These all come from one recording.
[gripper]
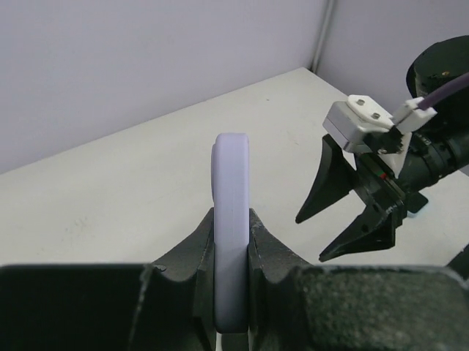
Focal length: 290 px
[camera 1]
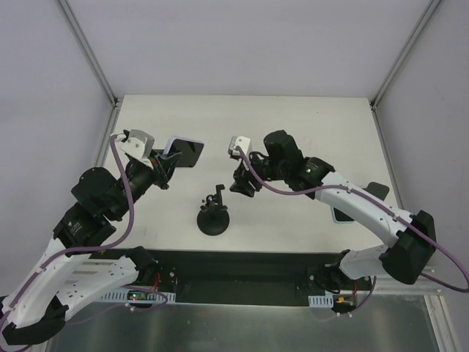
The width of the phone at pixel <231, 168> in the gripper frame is 1.2 centimeters.
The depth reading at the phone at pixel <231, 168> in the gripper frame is 10.3 centimeters.
